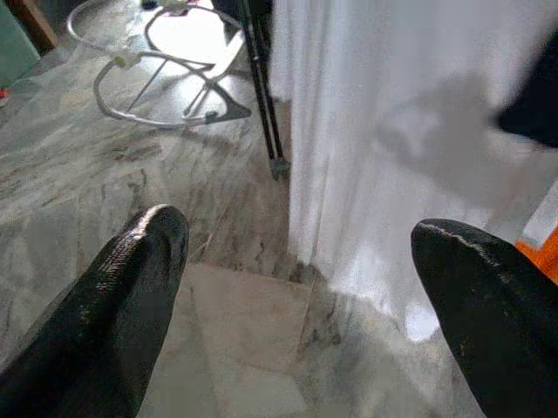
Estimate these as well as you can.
Between point (383, 388) and point (247, 150), the more distant from the lens is point (247, 150).
Between point (438, 228) and point (349, 169), the more distant from the lens is point (349, 169).
The distance from point (214, 208) to point (349, 169) is twenty-two inches.
Along the camera's viewing axis, point (90, 219) is forty-three inches out.
The camera sees point (214, 208) at a depth of forty-one inches.
Point (85, 242) sits forty-one inches from the camera.
